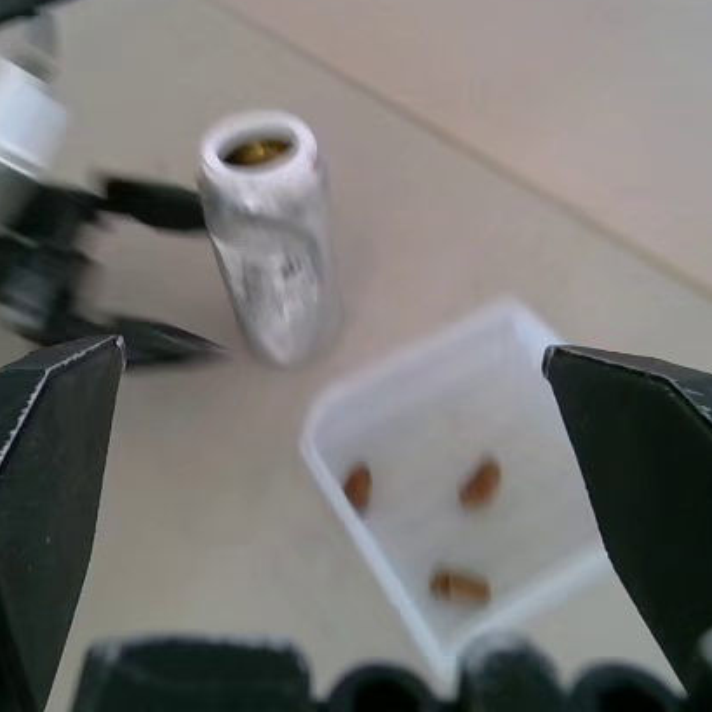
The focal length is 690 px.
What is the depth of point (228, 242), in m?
0.275
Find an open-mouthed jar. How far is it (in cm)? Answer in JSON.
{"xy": [270, 232], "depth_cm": 26.9}
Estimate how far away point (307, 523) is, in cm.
26.9
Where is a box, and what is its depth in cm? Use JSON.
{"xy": [462, 469], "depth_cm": 27.6}
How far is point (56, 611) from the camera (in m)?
0.074
